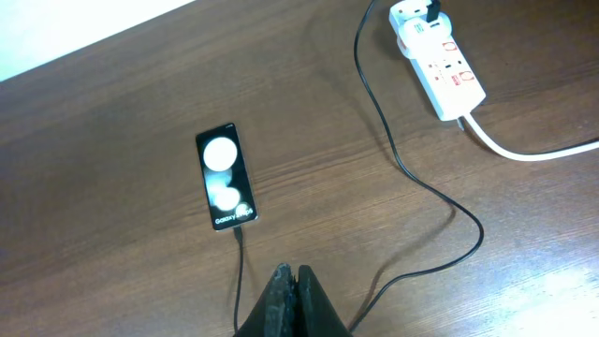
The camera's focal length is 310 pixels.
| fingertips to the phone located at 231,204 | 382 millimeters |
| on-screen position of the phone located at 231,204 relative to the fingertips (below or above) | above |
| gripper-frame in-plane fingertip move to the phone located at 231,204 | left 102 millimeters and down 172 millimeters |
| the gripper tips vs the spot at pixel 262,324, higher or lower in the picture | higher |
